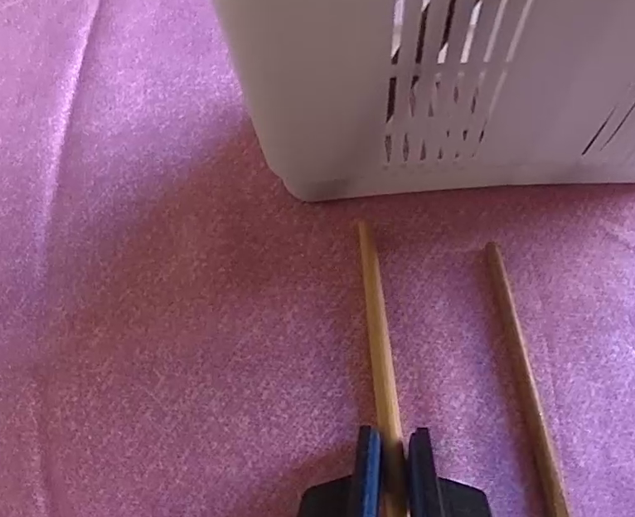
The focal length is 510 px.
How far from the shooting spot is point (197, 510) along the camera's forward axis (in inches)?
4.82

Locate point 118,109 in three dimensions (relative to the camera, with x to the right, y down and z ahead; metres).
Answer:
(-0.074, -0.055, 0.173)

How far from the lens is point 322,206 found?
150mm

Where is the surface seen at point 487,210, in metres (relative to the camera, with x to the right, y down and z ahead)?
(0.050, -0.015, 0.145)

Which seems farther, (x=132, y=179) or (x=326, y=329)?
(x=132, y=179)

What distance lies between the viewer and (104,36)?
19.0 centimetres

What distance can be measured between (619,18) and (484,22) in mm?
26

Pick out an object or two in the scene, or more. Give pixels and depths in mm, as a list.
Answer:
- white slotted utensil holder (479, 26): 81 mm
- pink flowered tablecloth (65, 316): 146 mm

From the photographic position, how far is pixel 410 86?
10.0 cm

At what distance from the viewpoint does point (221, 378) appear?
0.135 metres

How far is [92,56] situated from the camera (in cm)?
18.6

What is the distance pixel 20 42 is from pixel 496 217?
8.90 inches

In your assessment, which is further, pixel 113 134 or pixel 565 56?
pixel 113 134

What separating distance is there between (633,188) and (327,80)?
0.112 meters

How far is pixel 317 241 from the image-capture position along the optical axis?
0.480 feet

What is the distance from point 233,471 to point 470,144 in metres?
0.104

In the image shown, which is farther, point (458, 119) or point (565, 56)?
point (458, 119)

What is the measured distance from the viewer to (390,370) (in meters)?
0.129
